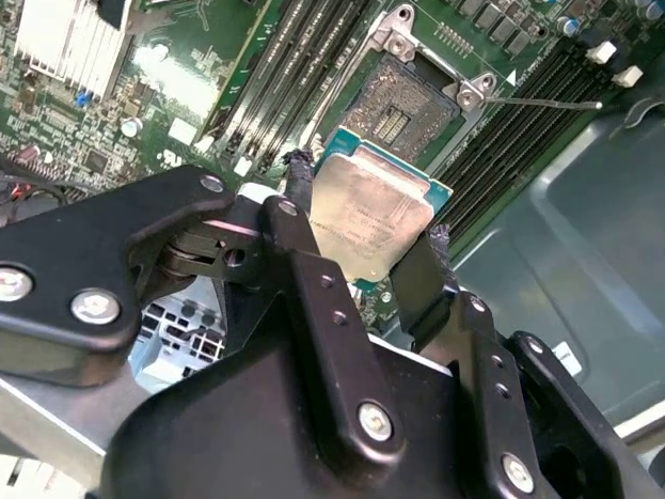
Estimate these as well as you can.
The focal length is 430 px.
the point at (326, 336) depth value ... 7.2 cm
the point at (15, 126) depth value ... 23.5 cm
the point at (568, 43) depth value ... 20.9 cm
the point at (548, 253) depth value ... 21.8 cm
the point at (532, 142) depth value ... 23.8 cm
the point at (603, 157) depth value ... 22.0 cm
